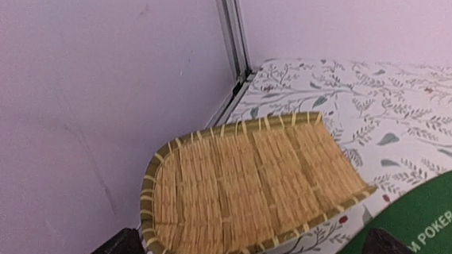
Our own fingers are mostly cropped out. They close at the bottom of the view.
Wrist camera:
### In which lateral direction, left or right, does the green round felt sit relative to the gripper?
Going by the photo, right.

### i need the depth for the green round felt
No need to be exact.
About 0.19 metres from the camera.

